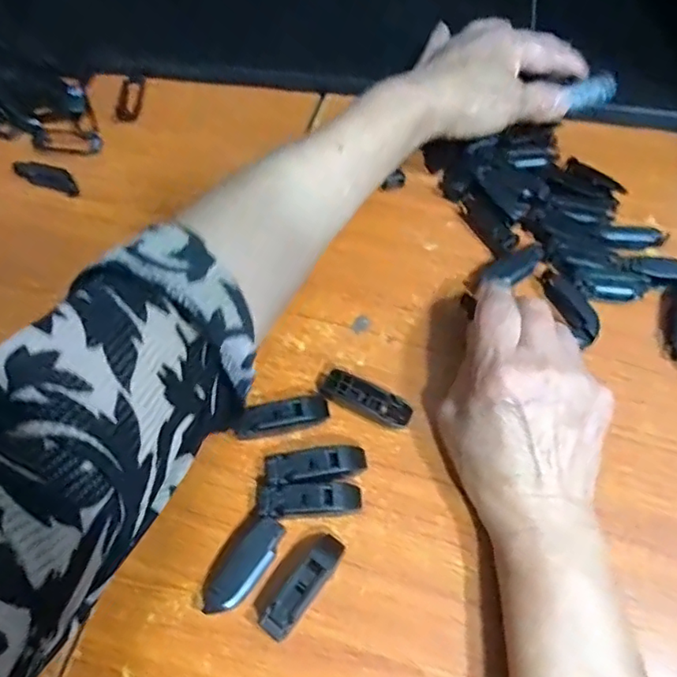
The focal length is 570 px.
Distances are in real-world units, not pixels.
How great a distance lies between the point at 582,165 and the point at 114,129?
367mm

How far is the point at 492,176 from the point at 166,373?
284 millimetres

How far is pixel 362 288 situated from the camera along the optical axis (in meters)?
0.390

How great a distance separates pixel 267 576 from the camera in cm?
30.7

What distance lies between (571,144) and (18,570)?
1.408ft

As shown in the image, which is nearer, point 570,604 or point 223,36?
point 570,604

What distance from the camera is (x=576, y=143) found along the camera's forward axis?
42.9 cm

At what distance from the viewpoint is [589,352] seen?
369 mm

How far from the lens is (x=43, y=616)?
0.176 m

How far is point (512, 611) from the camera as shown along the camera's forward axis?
26.9cm

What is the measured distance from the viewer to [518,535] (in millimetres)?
281

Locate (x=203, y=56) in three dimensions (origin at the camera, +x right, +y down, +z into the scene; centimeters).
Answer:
(-14.2, -29.8, 60.7)

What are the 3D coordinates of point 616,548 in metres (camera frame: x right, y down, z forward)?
(0.152, 0.115, 0.315)

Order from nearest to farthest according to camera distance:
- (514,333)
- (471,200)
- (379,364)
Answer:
(514,333)
(379,364)
(471,200)

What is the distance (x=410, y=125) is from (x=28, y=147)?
1.023 ft

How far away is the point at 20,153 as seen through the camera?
17.96 inches

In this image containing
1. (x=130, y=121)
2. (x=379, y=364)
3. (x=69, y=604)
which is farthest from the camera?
(x=130, y=121)

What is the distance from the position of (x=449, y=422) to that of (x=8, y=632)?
219 millimetres

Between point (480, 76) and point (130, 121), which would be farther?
point (130, 121)

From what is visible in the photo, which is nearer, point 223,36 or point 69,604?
point 69,604

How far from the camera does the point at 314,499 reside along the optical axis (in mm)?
313

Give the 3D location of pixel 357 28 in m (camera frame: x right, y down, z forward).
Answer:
(0.023, -0.367, 0.681)

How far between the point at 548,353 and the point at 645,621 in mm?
150
